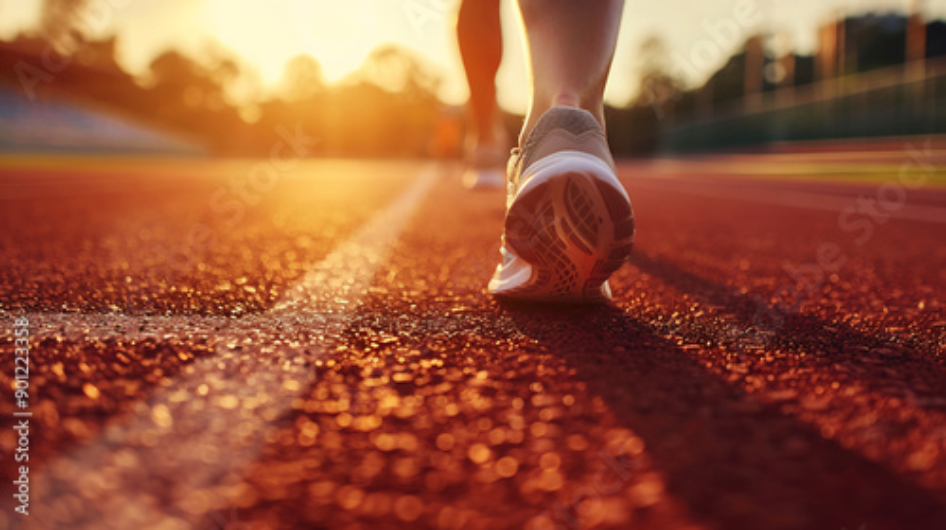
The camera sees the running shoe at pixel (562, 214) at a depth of 0.97 meters.
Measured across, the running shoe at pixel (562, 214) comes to 0.10 meters.
